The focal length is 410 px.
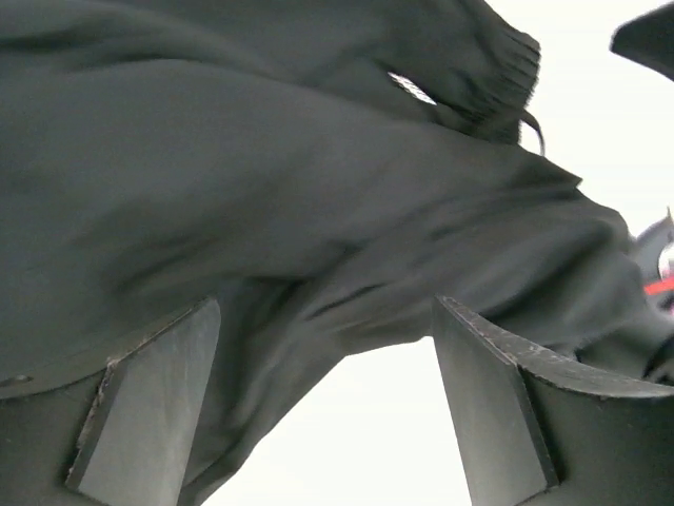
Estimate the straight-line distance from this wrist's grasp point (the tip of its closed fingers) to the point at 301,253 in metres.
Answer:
0.041

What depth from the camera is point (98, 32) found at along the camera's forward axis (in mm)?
149

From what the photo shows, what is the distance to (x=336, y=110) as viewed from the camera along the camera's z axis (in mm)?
168

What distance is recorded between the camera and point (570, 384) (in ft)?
0.223

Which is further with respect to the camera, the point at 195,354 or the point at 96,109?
the point at 96,109

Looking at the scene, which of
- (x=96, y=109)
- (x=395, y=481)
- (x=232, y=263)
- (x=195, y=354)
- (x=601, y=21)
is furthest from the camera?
(x=395, y=481)

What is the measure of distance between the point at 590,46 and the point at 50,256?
30.5 centimetres

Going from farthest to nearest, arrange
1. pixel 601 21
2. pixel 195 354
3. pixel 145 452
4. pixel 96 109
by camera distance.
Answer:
pixel 601 21 > pixel 96 109 > pixel 195 354 > pixel 145 452

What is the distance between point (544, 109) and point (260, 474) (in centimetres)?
28.2

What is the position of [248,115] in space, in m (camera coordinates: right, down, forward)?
(-0.036, -0.056, 0.161)

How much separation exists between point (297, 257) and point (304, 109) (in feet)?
0.207

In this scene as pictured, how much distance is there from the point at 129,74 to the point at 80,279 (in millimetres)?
85

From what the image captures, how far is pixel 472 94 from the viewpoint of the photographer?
0.695 ft

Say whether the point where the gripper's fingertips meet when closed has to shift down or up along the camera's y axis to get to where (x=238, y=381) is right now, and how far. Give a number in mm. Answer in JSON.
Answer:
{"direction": "down", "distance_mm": 42}

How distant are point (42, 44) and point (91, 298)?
98mm

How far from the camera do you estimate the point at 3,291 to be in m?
0.164

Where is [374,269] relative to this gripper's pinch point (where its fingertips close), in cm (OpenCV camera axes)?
(2.1, -1.2, 3.5)

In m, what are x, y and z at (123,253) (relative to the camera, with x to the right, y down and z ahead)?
(-0.090, -0.002, 0.171)

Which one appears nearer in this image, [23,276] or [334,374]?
[23,276]

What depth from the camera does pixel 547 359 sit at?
8.6cm

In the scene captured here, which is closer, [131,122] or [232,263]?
[131,122]

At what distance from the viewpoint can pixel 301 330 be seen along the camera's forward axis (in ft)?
0.617

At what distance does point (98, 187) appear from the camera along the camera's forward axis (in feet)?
0.508

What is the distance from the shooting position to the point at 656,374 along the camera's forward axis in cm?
24.8

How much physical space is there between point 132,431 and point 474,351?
0.269 ft

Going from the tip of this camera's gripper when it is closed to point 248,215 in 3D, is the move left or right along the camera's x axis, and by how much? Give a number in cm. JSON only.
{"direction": "left", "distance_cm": 3.3}

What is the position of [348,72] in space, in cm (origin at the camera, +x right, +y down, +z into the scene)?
(0.4, -8.8, 19.4)
